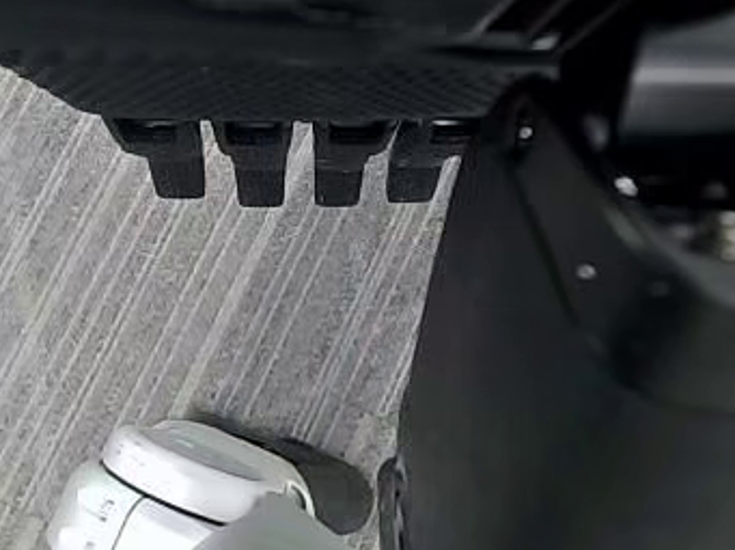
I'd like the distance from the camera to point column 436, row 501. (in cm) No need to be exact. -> Approximately 7 cm
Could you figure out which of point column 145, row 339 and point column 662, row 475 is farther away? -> Point column 145, row 339
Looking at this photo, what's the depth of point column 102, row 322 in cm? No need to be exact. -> Approximately 56 cm
